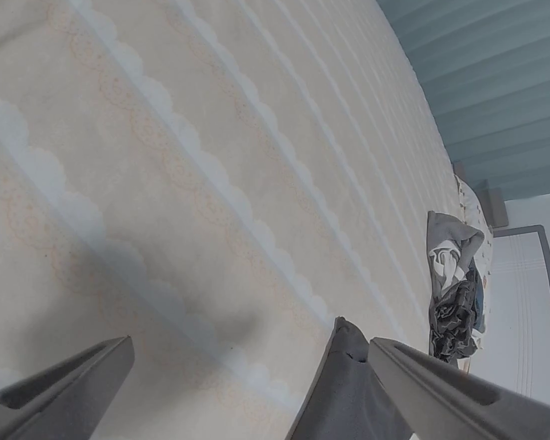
- From this vantage point, how far off is point column 421, row 238? No need to be exact.
- The camera is 19 inches from point column 421, row 238.
- From this vantage point, how far off is point column 463, row 119? No need to be exact.
- The camera is 50 inches from point column 463, row 119.
- From this vantage point, how far off is point column 322, row 402? No need to be exact.
- The camera is 7 inches from point column 322, row 402.
- From this vantage point, how far off is point column 330, row 273? No need to be exact.
- The camera is 9 inches from point column 330, row 273.
- From this vantage point, how far off is point column 204, row 394? No need to be exact.
- The camera is 5 inches from point column 204, row 394.
- From this vantage point, how far off is point column 380, row 39? No need to be exact.
- The camera is 24 inches from point column 380, row 39.
- Find the depth of point column 145, row 40. No need to be exact.
- The depth is 5 inches.
